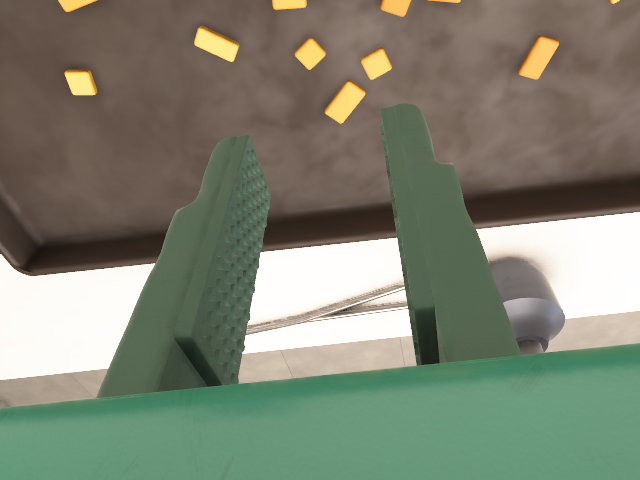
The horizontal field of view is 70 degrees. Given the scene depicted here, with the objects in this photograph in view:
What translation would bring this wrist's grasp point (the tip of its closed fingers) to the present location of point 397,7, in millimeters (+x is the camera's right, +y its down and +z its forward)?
(40, -90, 99)

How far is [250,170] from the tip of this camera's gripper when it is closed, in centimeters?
3.1

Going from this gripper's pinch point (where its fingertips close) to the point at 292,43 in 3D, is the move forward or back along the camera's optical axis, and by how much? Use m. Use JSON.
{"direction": "forward", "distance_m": 0.120}

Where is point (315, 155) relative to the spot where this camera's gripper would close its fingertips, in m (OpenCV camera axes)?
(-0.004, -0.024, 0.168)

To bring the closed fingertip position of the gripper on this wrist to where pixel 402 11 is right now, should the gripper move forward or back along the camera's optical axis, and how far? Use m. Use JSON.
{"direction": "forward", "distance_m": 0.101}

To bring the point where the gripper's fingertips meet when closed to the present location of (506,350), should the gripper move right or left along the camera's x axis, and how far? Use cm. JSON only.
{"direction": "right", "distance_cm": 2.4}

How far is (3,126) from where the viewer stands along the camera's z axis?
302mm

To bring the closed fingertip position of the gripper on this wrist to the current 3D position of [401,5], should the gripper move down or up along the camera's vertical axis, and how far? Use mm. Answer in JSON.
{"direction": "up", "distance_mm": 91}

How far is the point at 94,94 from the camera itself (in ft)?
0.921

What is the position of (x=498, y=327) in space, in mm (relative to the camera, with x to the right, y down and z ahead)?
(25, 12, 64)

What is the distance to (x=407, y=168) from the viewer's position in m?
0.098

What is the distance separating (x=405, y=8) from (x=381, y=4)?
0.013 metres

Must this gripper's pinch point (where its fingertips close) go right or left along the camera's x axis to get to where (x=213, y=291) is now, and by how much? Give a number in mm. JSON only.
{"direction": "left", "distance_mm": 21}

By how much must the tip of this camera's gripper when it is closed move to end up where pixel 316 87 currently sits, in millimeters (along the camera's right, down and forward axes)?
(-3, -60, 137)

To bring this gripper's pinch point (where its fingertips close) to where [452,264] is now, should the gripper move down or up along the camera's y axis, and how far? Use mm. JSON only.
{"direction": "down", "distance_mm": 37}

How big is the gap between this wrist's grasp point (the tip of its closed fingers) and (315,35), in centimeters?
14.3

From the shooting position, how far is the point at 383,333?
0.446m

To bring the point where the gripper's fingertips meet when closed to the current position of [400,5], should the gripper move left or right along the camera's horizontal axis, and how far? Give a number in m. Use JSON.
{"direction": "right", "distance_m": 0.042}
